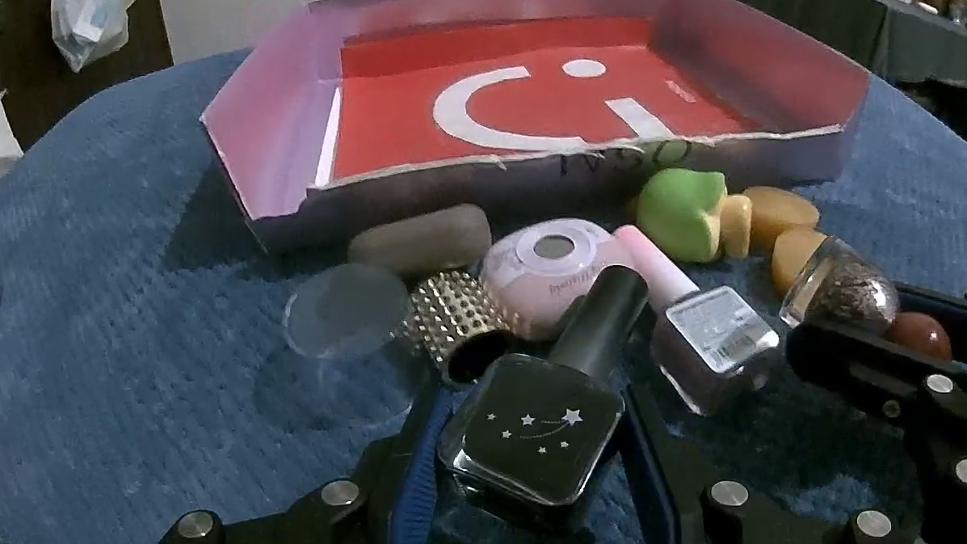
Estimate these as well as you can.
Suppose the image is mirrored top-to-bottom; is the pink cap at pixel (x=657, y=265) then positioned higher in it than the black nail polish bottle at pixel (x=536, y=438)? No
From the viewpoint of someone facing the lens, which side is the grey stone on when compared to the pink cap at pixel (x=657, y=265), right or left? Right
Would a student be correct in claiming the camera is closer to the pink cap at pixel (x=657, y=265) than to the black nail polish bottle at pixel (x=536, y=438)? No
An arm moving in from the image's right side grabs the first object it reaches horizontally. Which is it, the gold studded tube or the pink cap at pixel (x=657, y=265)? The pink cap
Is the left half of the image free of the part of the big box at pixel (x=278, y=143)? No
